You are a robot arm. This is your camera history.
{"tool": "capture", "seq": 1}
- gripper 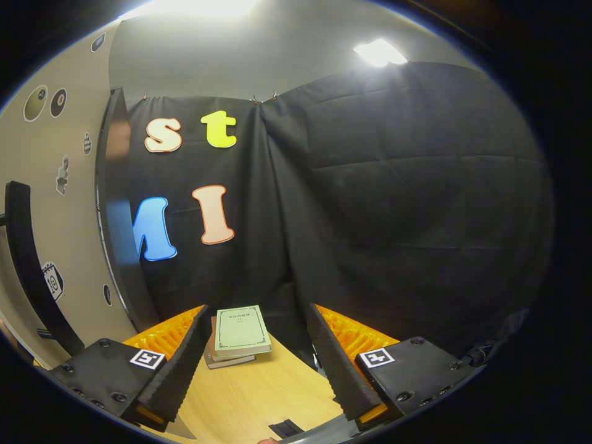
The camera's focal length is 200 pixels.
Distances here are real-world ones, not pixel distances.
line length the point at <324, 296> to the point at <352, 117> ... 90.1 cm
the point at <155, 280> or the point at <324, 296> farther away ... The point at <324, 296>
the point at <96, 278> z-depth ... 18.5 cm
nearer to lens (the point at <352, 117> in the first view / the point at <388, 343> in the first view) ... The point at <388, 343> in the first view
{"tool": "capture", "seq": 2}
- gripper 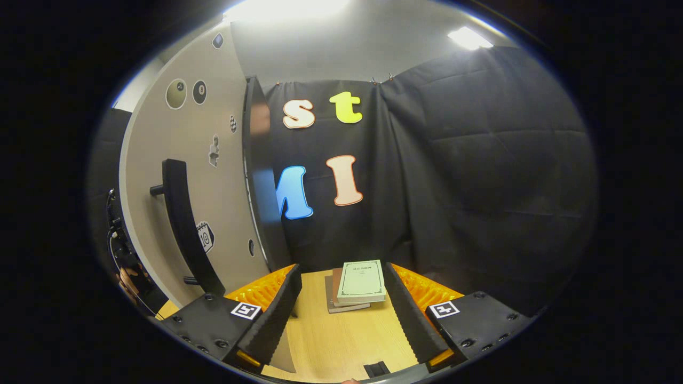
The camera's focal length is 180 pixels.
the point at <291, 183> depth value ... 81.3 cm
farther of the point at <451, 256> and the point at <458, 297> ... The point at <451, 256>
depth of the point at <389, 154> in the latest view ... 89.0 cm
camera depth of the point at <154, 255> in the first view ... 62.9 cm
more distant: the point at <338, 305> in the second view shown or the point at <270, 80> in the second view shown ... The point at <270, 80> in the second view shown
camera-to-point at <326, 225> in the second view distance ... 86.4 cm
